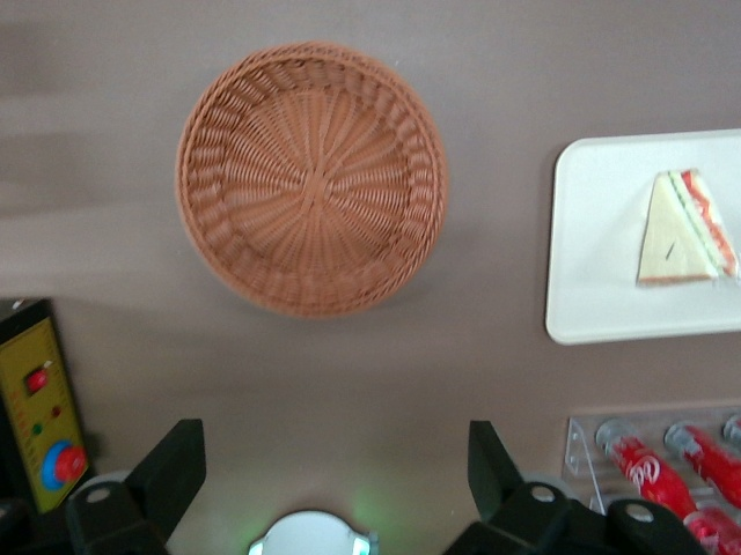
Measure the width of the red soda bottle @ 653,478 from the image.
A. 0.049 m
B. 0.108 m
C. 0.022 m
A

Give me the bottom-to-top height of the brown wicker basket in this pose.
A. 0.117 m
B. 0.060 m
B

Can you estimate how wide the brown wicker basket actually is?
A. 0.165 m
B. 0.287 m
B

